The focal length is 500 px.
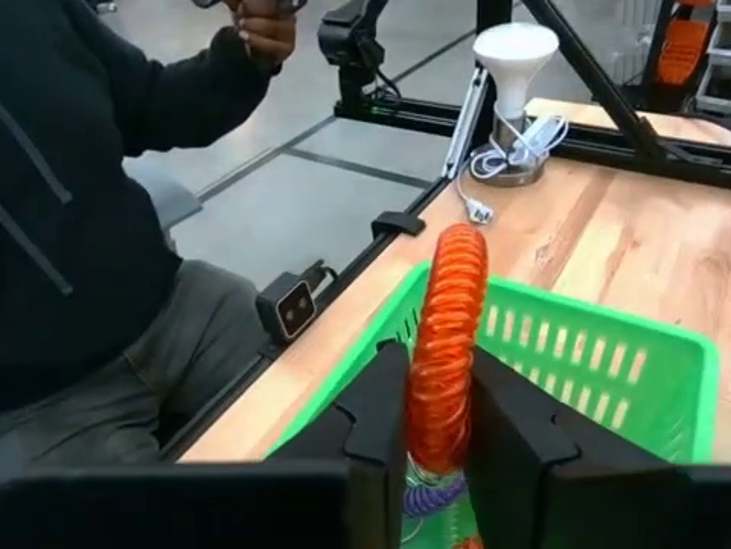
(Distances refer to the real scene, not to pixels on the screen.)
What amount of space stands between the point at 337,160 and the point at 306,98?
3.023 ft

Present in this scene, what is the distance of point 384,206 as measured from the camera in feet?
7.014

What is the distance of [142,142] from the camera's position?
25.68 inches

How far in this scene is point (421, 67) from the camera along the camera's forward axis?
3321 millimetres

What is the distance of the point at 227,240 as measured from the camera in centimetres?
210.8

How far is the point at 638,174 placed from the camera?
60.7 centimetres

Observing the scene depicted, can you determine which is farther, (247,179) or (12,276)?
(247,179)

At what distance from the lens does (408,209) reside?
1.992 ft

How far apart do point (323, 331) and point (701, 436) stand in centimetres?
35.8

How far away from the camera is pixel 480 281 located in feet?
0.305

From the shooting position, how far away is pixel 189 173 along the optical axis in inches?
103.16

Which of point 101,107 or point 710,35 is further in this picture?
point 710,35

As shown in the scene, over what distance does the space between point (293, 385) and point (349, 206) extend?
1.800 metres

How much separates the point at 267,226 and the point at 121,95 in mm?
1548

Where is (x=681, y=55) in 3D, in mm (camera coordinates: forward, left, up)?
(2157, -1429, 988)

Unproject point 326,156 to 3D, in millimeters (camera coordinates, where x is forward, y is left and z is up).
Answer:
(2578, 201, 617)

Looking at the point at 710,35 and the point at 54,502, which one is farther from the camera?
the point at 710,35
